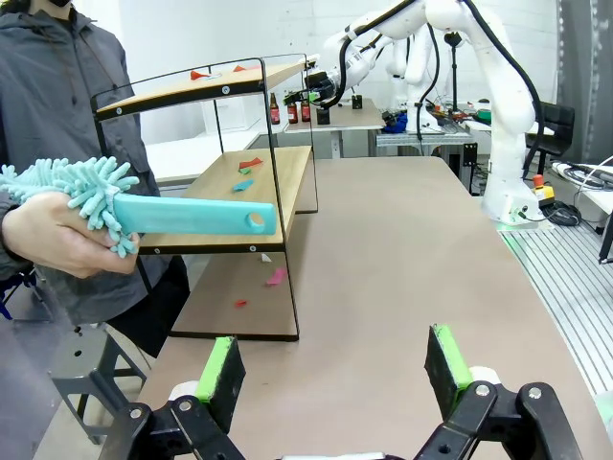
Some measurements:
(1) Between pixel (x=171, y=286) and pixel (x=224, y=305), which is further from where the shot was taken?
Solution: pixel (x=171, y=286)
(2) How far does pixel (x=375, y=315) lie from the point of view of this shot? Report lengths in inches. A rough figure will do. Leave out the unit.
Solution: 20
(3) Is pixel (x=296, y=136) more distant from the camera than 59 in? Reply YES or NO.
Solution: YES.
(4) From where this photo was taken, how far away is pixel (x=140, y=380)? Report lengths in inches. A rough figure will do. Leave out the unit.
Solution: 52
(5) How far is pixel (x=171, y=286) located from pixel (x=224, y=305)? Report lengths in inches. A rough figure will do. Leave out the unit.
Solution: 12
